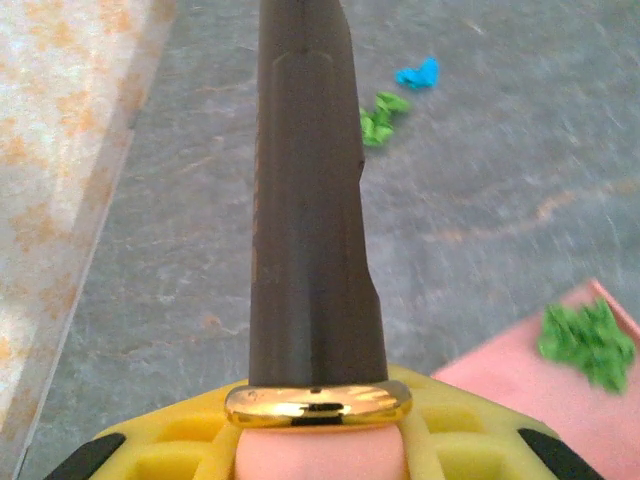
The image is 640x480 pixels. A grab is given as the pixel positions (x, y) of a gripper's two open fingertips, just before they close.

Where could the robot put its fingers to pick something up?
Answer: [[400, 95], [440, 59]]

